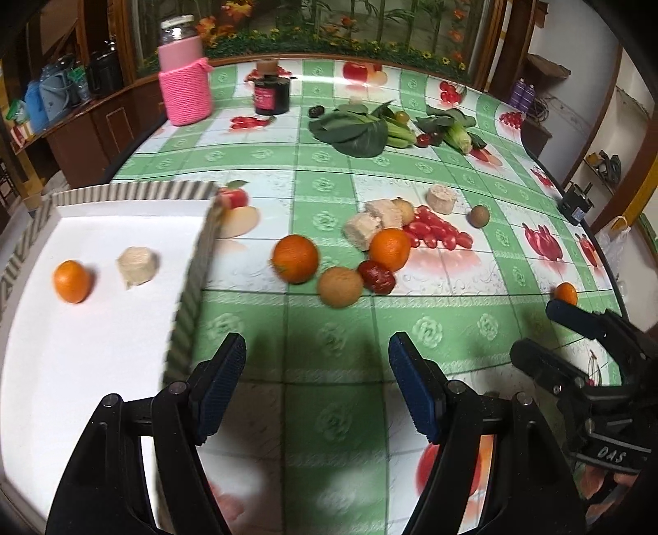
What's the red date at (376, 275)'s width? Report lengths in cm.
1.8cm
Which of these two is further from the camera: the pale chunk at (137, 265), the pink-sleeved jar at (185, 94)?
the pink-sleeved jar
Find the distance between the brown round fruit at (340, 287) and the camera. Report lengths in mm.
150mm
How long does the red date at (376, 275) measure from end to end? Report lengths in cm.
2.8cm
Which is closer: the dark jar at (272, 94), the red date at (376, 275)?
the red date
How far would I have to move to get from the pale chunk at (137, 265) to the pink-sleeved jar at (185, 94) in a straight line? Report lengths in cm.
28.9cm
